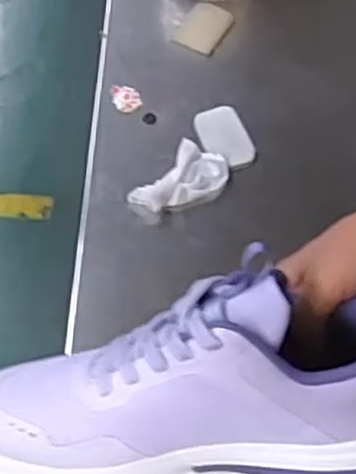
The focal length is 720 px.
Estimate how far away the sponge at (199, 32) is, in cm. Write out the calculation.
Opposite edges: (219, 6), (187, 48)
Actual size ≈ 5.0 cm
Apparent size = sqrt((219 - 187)^2 + (48 - 6)^2) = 53 px
Distance from the camera = focal length * actual size / apparent size = 720 * 5.0 / 53 = 67.9 cm
